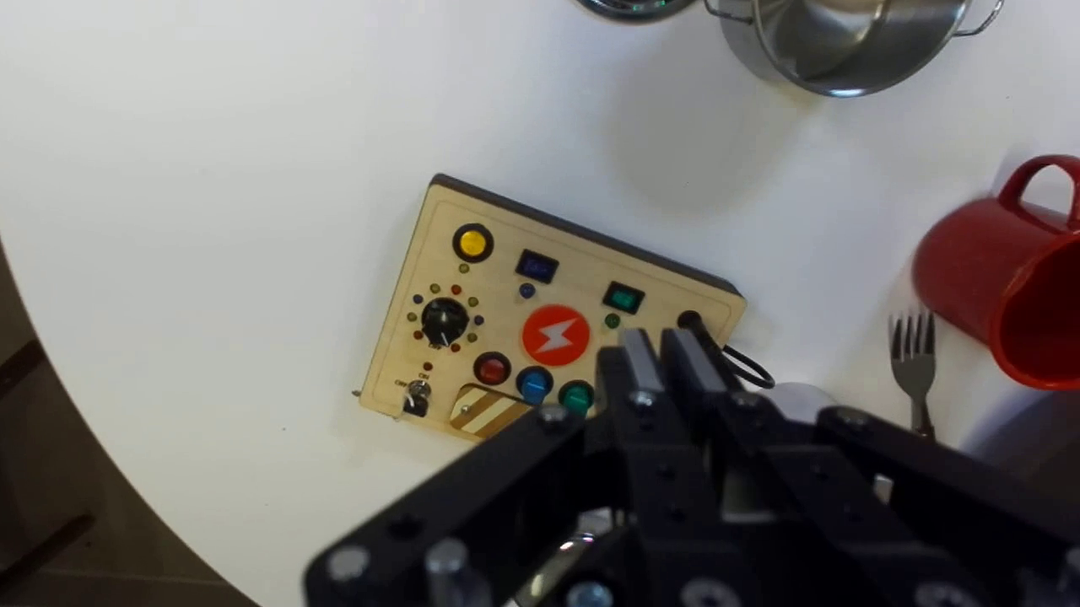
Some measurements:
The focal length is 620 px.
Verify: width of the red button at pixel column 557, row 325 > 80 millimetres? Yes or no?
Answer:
no
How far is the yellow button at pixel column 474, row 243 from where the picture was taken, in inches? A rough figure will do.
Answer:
roughly 13 inches
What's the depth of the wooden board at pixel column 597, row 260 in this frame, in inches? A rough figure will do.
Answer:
roughly 14 inches
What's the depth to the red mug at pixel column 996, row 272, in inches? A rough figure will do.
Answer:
roughly 12 inches
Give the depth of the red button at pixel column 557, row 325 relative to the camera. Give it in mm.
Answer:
roughly 360 millimetres
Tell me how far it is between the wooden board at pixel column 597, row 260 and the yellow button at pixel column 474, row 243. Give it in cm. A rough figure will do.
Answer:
roughly 7 centimetres
